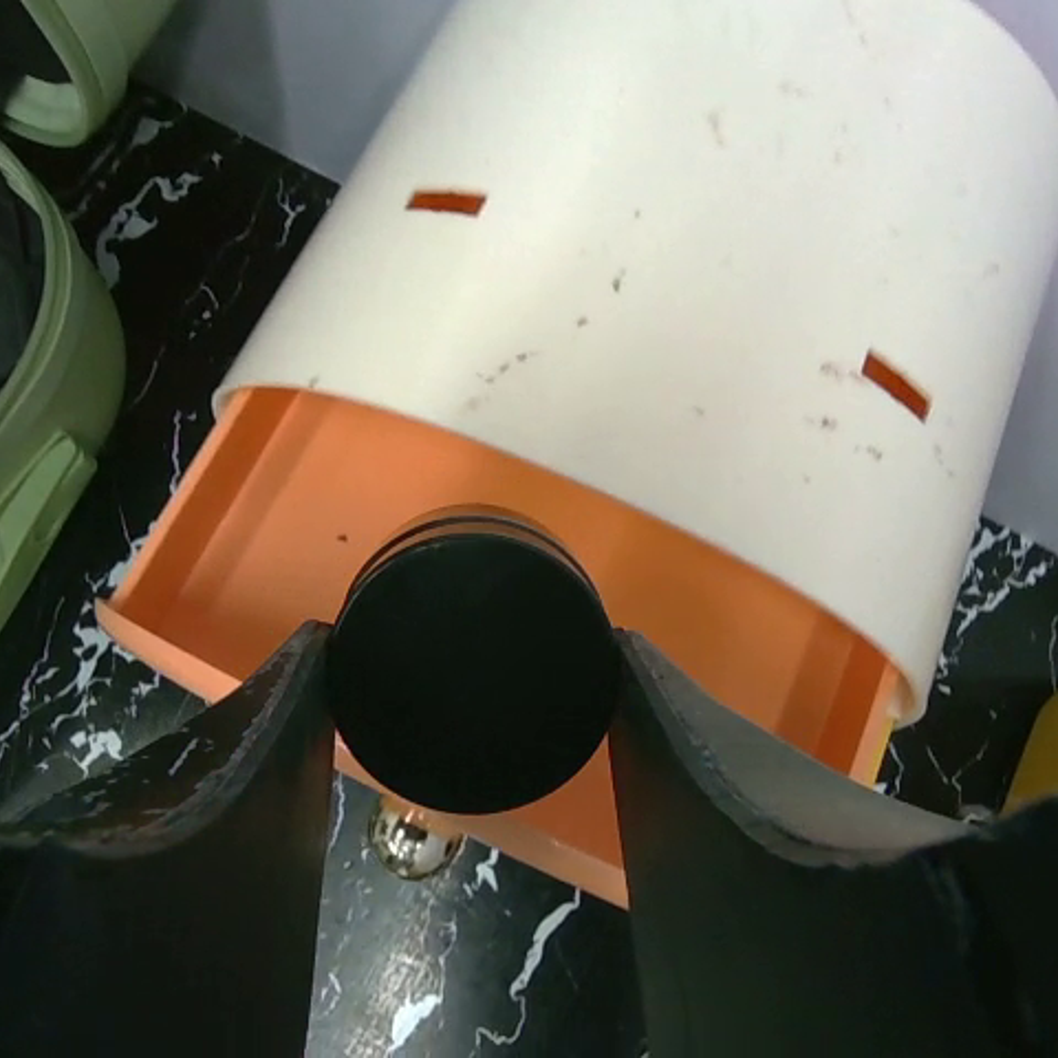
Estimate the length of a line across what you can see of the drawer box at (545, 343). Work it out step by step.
Actual size ≈ 19.6 cm
Endpoints: (270, 307), (1009, 404)
Size in pixels = √((1009 − 270)² + (404 − 307)²) = 745 px
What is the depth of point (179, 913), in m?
0.061
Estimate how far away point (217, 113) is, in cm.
48.5
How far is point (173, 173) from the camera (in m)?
0.483
